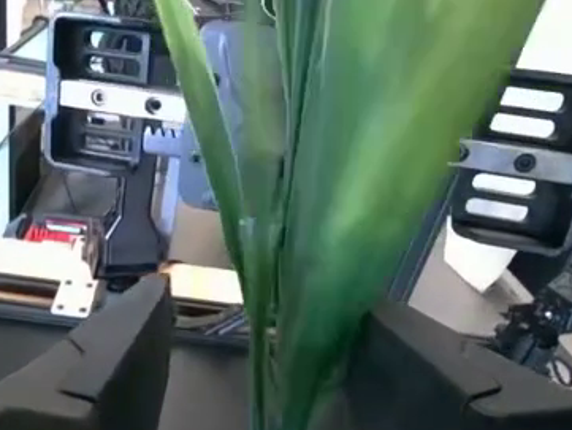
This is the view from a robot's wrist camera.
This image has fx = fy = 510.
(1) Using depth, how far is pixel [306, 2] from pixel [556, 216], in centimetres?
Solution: 13.4cm
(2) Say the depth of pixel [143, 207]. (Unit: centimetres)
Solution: 59.7cm
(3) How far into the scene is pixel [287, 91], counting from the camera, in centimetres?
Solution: 8.8cm
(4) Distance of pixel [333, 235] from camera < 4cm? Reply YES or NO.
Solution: NO
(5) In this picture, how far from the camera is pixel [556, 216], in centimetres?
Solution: 18.0cm
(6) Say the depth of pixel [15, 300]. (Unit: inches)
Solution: 25.5in
